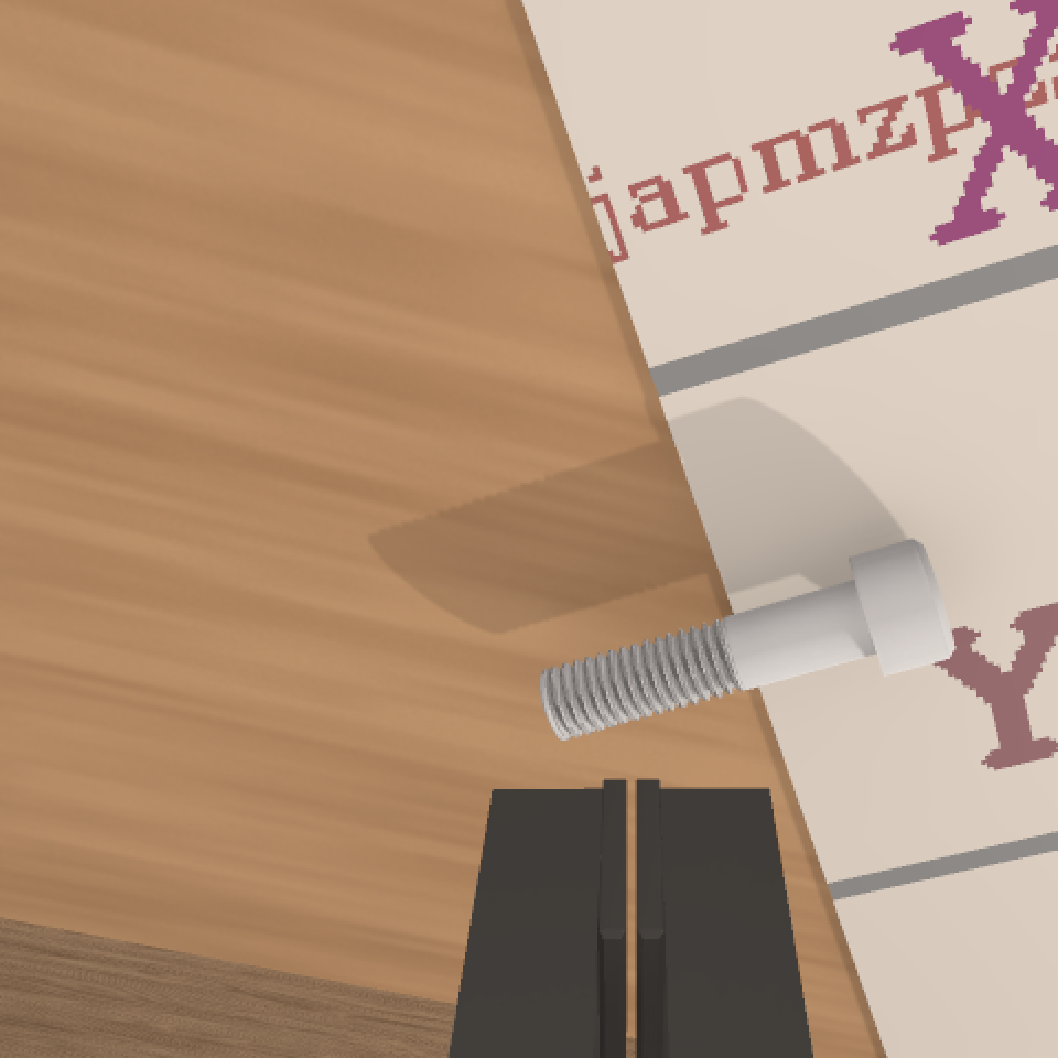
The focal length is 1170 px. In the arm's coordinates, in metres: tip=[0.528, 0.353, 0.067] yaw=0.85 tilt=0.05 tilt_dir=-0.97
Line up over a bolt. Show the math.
Bolt: pixel (763, 646)
Where the gripper would land: (636, 575)
Gap right in the picture ≈ 0.016 m
Gap up in the picture ≈ -0.001 m
Picture right, in the arm's axes = (cos(yaw), sin(yaw)) = (cos(0.85), sin(0.85)) = (0.660, 0.751)
Picture up, in the arm's axes = (-sin(yaw), cos(yaw)) = (-0.751, 0.660)
Move = gap right · picture right + gap up · picture up = 0.016 · (0.660, 0.751) + (-0.001) · (-0.751, 0.660) = (0.011, 0.011) m
Goal = tip + move = (0.528, 0.353) + (0.011, 0.011) = (0.539, 0.364) m
Distance to move = √(0.011² + 0.011²) = 0.016 m
Already lined up (within 0.02 m)? 0.016 < 0.02, so yes
